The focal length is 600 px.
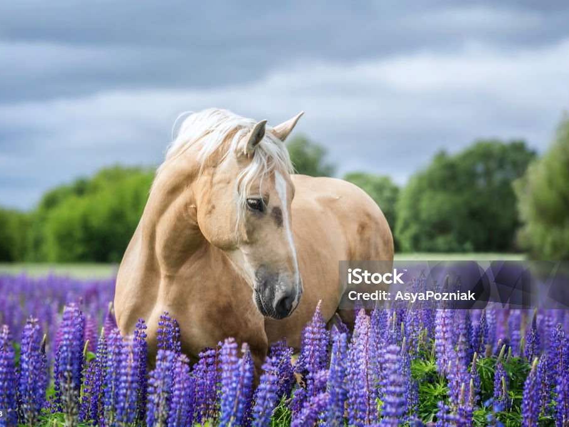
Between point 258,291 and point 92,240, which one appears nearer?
point 258,291

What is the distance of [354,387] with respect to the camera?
3215mm

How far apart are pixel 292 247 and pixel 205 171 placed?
30.5 inches

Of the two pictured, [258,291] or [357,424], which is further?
[258,291]

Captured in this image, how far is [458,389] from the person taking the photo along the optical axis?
10.6 feet

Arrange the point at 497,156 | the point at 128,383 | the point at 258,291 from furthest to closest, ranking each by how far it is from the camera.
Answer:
the point at 497,156 → the point at 258,291 → the point at 128,383

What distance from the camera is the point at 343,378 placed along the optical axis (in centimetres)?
318

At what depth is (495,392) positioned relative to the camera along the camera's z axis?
174 inches

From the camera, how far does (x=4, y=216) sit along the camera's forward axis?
5690 cm

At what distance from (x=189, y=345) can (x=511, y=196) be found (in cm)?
4444

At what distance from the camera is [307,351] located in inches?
153

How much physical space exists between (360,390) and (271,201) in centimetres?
125

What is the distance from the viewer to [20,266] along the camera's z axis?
29068 mm

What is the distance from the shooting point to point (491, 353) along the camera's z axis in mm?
6062

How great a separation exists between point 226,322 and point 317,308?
72 cm

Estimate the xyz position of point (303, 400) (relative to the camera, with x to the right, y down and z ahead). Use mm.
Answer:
(121, 1207, 3846)

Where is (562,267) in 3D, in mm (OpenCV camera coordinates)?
(3563, 686, 7681)

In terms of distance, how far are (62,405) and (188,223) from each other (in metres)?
1.37

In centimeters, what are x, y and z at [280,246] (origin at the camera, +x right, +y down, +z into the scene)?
(-3, 20, 365)

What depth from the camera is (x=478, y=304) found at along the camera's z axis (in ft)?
18.7

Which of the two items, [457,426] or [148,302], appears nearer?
[457,426]

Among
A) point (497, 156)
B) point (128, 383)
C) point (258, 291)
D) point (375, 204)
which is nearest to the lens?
point (128, 383)

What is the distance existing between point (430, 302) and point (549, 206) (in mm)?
35406
